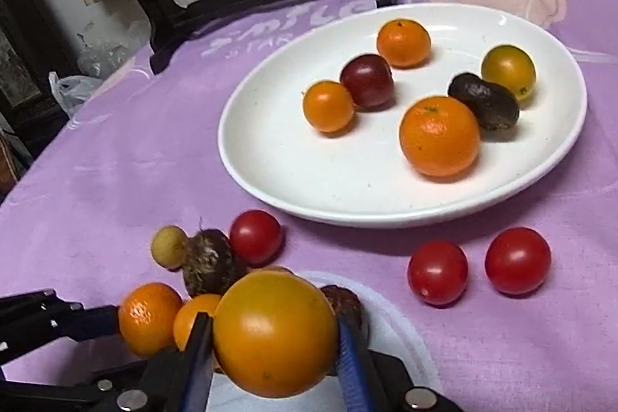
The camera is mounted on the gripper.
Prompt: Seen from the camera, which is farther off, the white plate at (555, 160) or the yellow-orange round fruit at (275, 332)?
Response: The white plate is more distant.

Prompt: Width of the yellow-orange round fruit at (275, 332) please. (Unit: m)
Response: It measures about 0.036 m.

